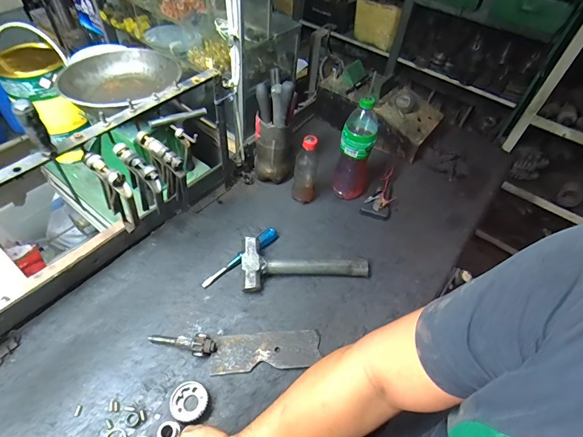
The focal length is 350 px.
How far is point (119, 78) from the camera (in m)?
0.75
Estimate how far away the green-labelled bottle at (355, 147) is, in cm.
82.6
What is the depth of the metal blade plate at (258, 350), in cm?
65.5
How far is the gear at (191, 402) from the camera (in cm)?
58.3
